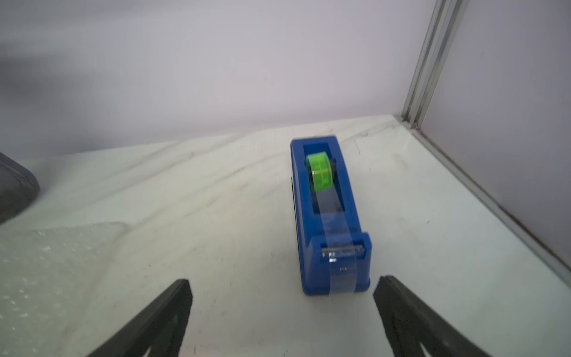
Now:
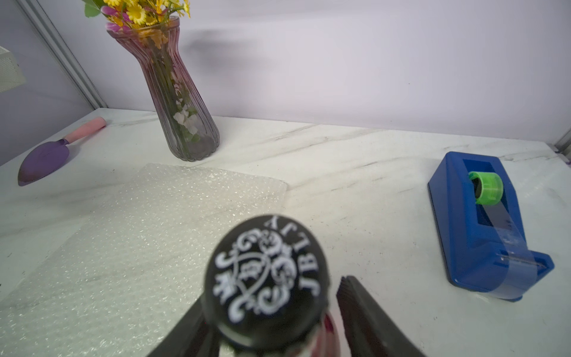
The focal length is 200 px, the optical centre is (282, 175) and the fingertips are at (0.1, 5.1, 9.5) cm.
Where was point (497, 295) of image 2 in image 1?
[342, 291]
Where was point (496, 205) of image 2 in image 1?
[331, 188]
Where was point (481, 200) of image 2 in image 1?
[317, 185]
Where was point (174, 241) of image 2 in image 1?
out of view
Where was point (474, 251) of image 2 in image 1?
[308, 250]
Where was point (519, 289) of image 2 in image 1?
[350, 280]
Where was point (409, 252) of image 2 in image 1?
[265, 268]
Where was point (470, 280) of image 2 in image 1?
[315, 284]
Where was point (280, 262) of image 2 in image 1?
out of view
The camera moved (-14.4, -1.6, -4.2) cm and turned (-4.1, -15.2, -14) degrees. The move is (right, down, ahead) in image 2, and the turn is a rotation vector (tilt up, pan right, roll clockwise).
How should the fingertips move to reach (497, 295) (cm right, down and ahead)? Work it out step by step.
Match in image 1: (342, 291)
Lens distortion: small
Corrected for the turn = (342, 291) rotated by (4.1, 15.2, 14) degrees = (370, 301)
Parallax in x = 370 - 497 = -127 px
Pixels from centre = 370 - 282 = 88 px
Depth = (focal length · move right - pixels from centre · move ahead) / parallax = (200 · (-14.4) - 88 · (-4.2)) / (-127) = (-2880 - (-369.6)) / (-127) = -2510.4 / (-127) = 19.8 cm
Right of the camera ≈ 21.4 cm
Down from the camera ≈ 11.2 cm
From the fingertips = (right, down, depth) - fingertips = (21.4, 11.2, 19.8) - (0.1, 5.1, 9.5) = (21.3, 6.1, 10.3) cm
Would closing now pinch that exact spot? no
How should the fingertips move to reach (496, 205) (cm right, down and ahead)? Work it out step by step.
Match in image 1: (331, 188)
Lens distortion: small
Corrected for the turn = (331, 188) rotated by (4.1, 15.2, 14) degrees = (388, 194)
Parallax in x = 388 - 496 = -108 px
Pixels from centre = 388 - 282 = 106 px
Depth = (focal length · move right - pixels from centre · move ahead) / parallax = (200 · (-14.4) - 106 · (-4.2)) / (-108) = (-2880 - (-445.2)) / (-108) = -2434.8 / (-108) = 22.5 cm
Right of the camera ≈ 24.2 cm
Down from the camera ≈ 3.2 cm
From the fingertips = (right, down, depth) - fingertips = (24.2, 3.2, 22.5) - (0.1, 5.1, 9.5) = (24.1, -1.9, 13.0) cm
Would closing now pinch that exact spot? no
